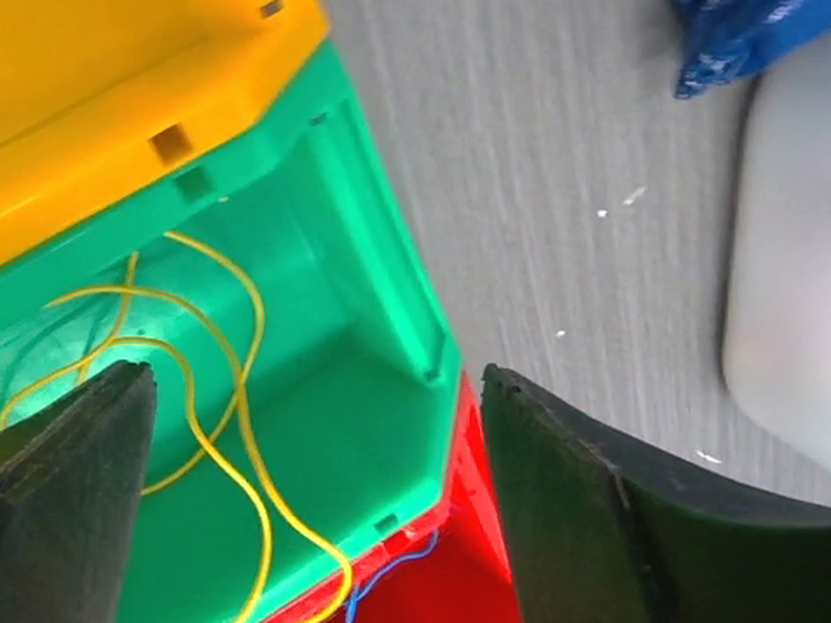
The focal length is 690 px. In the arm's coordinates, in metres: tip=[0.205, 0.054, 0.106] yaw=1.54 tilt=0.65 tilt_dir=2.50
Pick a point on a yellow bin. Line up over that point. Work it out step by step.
Yellow bin: at (6, 49)
Spot straight below the gripper: (209, 264)
Error right in the picture ≈ -0.052 m
Error up in the picture ≈ 0.067 m
Picture right, in the arm's axes = (cos(yaw), sin(yaw)) = (cos(1.54), sin(1.54)) = (0.031, 1.000)
Picture up, in the arm's axes = (-sin(yaw), cos(yaw)) = (-1.000, 0.031)
Move = error right * picture right + error up * picture up = -0.052 * (0.031, 1.000) + 0.067 * (-1.000, 0.031) = (-0.069, -0.050) m
New position = tip + move = (0.205, 0.054) + (-0.069, -0.050) = (0.136, 0.004) m
Length of the move = sqrt((-0.069)^2 + (-0.050)^2) = 0.085 m
Lined up before moving (within 0.02 m)? 0.085 >= 0.02, so no
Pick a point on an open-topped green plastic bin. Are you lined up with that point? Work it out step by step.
Open-topped green plastic bin: at (355, 372)
Spot straight below the gripper: (209, 264)
Error right in the picture ≈ 0.045 m
Error up in the picture ≈ -0.040 m
Picture right, in the arm's axes = (cos(yaw), sin(yaw)) = (cos(1.54), sin(1.54)) = (0.031, 1.000)
Picture up, in the arm's axes = (-sin(yaw), cos(yaw)) = (-1.000, 0.031)
Move = error right * picture right + error up * picture up = 0.045 * (0.031, 1.000) + (-0.040) * (-1.000, 0.031) = (0.041, 0.044) m
New position = tip + move = (0.205, 0.054) + (0.041, 0.044) = (0.246, 0.098) m
Length of the move = sqrt(0.041^2 + 0.044^2) = 0.060 m
Lined up (within 0.02 m)? 0.060 >= 0.02, so no
